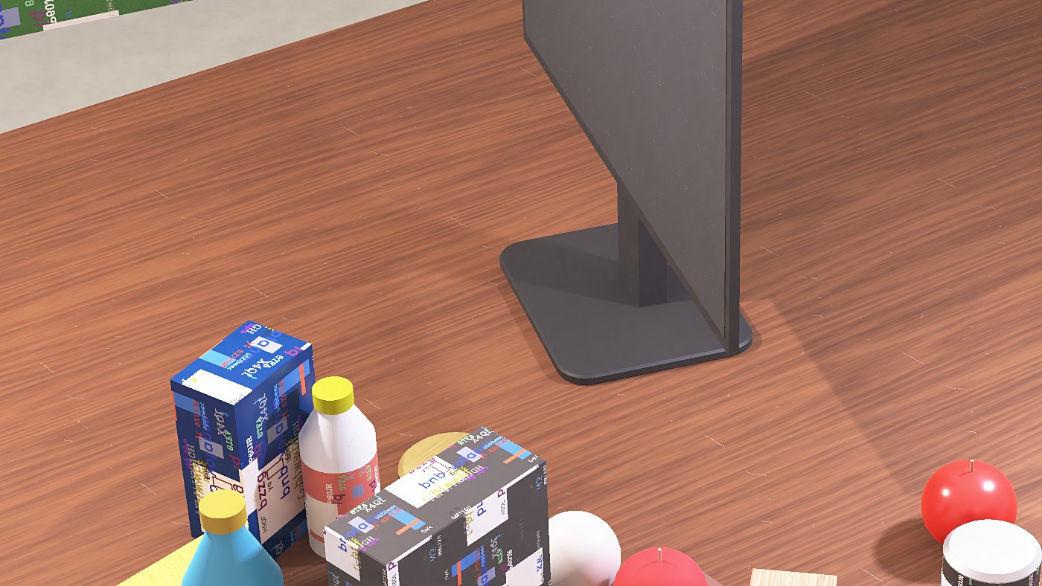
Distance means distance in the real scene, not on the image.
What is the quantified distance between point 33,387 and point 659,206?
54.6cm

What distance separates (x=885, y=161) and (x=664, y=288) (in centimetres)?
32.2

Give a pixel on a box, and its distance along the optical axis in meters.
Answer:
(248, 429), 1.884 meters

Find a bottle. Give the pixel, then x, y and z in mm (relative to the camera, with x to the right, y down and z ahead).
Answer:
(336,457), at (-135, 121, 1906)

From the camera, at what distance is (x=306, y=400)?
1.936 metres

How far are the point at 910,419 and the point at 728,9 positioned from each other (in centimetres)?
44.3

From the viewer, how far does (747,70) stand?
2572mm

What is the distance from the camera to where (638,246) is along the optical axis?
2.178 meters

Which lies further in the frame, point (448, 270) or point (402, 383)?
point (448, 270)

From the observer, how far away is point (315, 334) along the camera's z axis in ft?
7.266

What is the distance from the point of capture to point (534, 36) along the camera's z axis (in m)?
2.343

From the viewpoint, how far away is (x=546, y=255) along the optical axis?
2.286 m

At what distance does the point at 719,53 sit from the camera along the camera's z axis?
72.29 inches

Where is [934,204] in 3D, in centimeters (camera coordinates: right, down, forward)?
(37.3, -8.0, 235.0)

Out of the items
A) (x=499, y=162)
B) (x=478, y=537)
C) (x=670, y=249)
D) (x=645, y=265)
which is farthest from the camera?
(x=499, y=162)

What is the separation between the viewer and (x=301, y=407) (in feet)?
6.341

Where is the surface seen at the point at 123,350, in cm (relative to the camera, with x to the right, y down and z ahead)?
(-33.7, 4.9, 220.5)

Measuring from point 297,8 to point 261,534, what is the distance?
2351 millimetres
